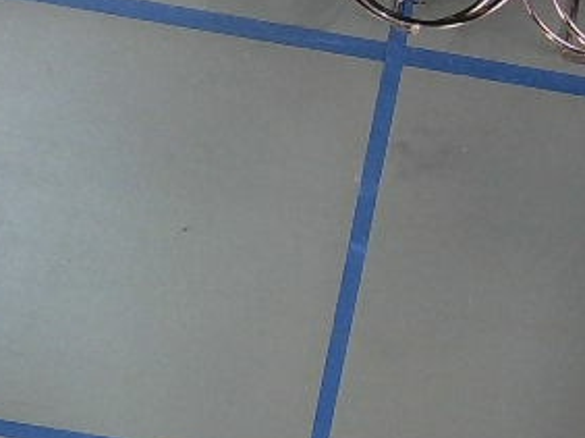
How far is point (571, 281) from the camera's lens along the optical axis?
0.51 m

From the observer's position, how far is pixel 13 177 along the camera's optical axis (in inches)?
19.95

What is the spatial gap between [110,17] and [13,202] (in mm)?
111

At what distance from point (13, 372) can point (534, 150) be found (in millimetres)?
304

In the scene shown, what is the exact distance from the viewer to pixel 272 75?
1.611 feet

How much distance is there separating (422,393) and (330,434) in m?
0.06

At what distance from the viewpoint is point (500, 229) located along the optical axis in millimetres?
503

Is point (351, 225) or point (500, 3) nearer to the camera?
point (500, 3)

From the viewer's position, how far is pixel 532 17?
477mm

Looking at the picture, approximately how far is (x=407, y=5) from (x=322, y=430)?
23.3 cm

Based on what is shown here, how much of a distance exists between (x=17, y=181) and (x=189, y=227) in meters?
0.09

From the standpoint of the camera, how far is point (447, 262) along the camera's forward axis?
0.51 metres

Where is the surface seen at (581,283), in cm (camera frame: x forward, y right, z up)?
(50.7, 15.4, -3.4)

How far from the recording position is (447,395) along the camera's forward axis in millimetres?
522

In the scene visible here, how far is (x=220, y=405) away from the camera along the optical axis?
52.8cm

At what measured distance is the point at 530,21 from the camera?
0.48 metres

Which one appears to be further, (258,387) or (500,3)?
(258,387)

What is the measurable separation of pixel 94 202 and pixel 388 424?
0.656 ft

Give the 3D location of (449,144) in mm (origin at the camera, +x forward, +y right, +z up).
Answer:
(495, 81, 39)

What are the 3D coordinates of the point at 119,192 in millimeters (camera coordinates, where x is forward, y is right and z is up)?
(506, -91, 14)
